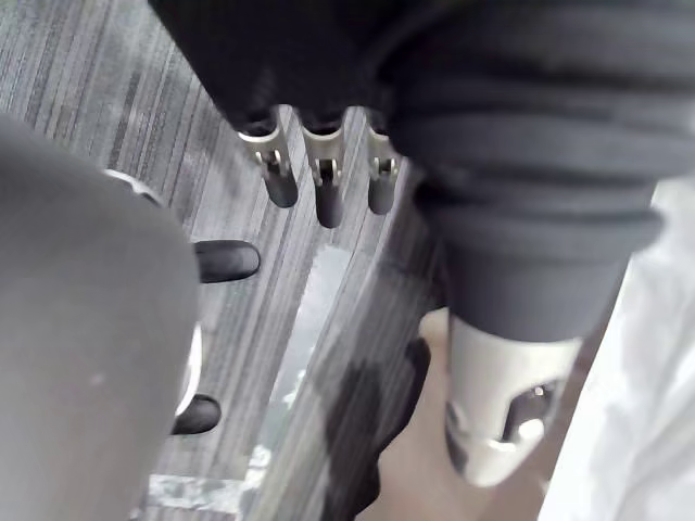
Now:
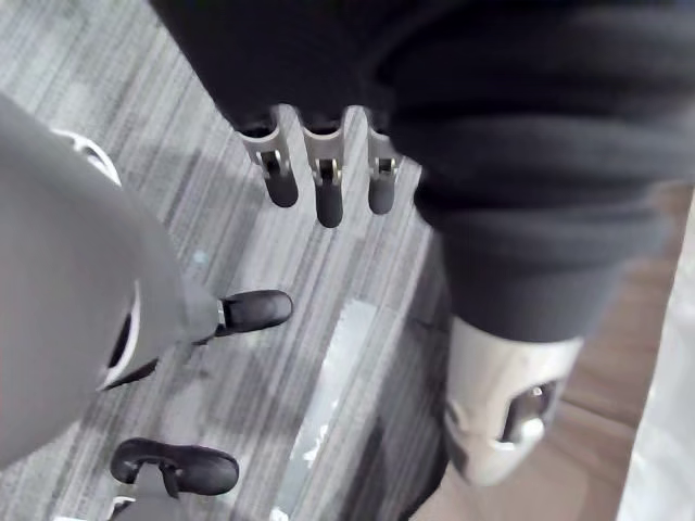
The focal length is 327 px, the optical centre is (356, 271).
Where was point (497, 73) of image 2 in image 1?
on the gripper
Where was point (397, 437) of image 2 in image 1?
[374, 378]
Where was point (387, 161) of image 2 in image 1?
on the gripper
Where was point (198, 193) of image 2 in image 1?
[143, 129]
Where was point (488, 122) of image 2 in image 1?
on the gripper
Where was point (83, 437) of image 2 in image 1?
hidden
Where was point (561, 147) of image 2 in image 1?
on the gripper
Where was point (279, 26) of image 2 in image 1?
on the gripper
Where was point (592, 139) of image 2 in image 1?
on the gripper
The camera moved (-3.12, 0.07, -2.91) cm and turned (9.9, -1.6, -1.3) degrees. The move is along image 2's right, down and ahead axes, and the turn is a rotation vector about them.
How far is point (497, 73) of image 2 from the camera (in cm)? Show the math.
Same point in image 1: it moves with the camera, so can't triangulate
Estimated depth ≈ 4.7 cm
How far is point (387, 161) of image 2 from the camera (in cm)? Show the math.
Same point in image 1: it moves with the camera, so can't triangulate
Estimated depth ≈ 15.0 cm
